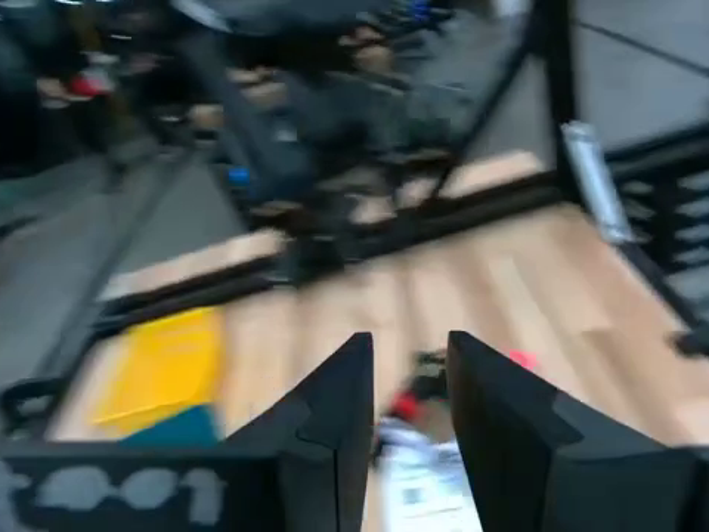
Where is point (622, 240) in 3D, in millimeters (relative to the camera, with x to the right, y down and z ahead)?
(315, -30, 548)

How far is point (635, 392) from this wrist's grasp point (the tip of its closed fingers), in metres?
0.375

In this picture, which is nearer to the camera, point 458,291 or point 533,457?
point 533,457

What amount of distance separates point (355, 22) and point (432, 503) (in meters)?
0.369

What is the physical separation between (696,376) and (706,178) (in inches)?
14.35

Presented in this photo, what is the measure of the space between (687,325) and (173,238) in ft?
10.693

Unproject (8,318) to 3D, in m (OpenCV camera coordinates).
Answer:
(-2.249, 0.341, 3.152)

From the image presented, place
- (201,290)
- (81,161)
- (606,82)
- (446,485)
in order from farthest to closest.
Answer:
(81,161) > (606,82) > (201,290) > (446,485)

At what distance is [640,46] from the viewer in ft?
10.261

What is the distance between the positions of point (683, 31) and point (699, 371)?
11.836 feet

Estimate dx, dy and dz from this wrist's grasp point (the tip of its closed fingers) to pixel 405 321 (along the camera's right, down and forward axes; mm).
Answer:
(46, 45, 453)

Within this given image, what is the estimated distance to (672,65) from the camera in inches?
109.73

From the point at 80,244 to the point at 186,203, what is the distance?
36.01 inches

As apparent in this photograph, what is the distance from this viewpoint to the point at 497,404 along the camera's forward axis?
7.5 centimetres

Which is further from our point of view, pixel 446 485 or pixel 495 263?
pixel 495 263

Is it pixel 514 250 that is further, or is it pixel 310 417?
pixel 514 250

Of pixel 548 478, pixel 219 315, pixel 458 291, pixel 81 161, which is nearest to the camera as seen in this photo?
pixel 548 478

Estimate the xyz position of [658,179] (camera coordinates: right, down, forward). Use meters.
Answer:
(0.406, -0.116, 0.623)

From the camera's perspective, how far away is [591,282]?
514mm

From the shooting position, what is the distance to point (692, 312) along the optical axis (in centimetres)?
43.8

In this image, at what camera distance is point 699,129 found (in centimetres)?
64.0

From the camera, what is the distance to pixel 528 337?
48.2 cm

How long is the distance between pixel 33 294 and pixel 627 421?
150.75 inches

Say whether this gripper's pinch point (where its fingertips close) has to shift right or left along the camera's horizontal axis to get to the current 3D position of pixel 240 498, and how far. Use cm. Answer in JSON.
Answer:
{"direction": "left", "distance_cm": 2.3}

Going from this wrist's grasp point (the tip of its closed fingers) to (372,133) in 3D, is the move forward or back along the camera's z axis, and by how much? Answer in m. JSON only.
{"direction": "forward", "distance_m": 0.273}

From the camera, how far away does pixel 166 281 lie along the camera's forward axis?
81.8 centimetres

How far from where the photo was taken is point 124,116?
4.803 metres
